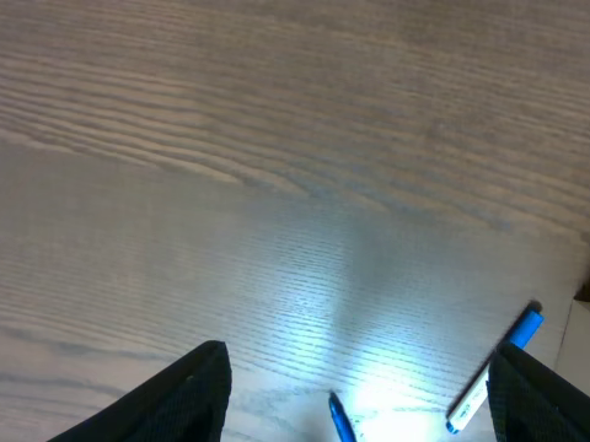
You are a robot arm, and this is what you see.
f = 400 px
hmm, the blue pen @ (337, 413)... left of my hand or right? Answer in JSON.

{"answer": "left"}

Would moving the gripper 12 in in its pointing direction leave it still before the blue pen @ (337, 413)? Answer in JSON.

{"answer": false}

